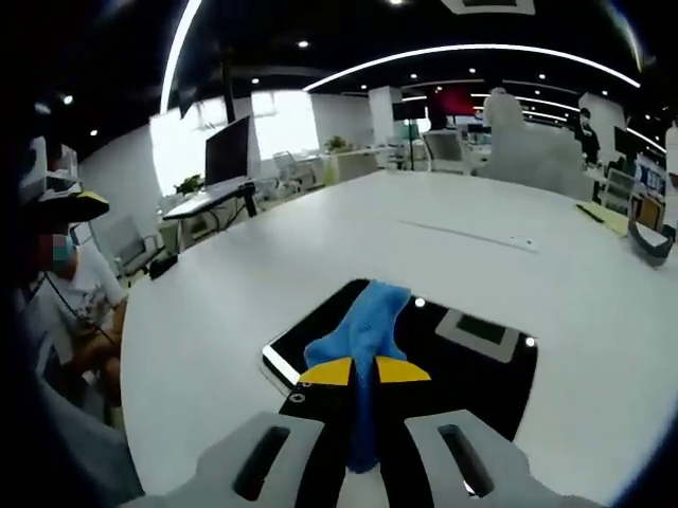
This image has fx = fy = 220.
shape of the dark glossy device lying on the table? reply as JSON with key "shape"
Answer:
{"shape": "rectangular"}
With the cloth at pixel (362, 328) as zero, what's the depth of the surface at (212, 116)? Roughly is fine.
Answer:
About 3.0 m further away.
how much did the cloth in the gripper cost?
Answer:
Can't tell from a photo.
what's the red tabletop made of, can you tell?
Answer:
The tabletop is white, not red, and its material isn't clear from the photo.
